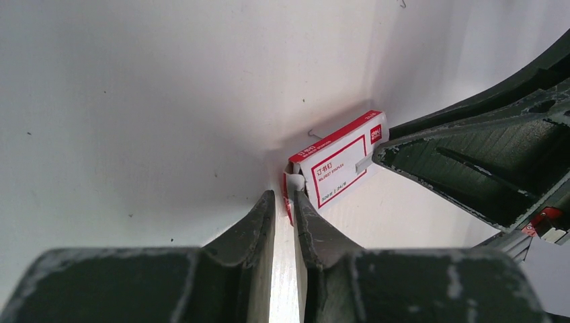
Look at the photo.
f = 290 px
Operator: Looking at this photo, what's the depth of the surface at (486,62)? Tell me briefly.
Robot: Around 26.1 cm.
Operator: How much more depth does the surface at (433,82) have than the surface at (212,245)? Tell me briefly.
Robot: Around 13.6 cm deeper.
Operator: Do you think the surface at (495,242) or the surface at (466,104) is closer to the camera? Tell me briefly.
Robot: The surface at (466,104) is closer to the camera.
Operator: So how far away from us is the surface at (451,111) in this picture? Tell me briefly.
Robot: I'd say 16.5 cm.
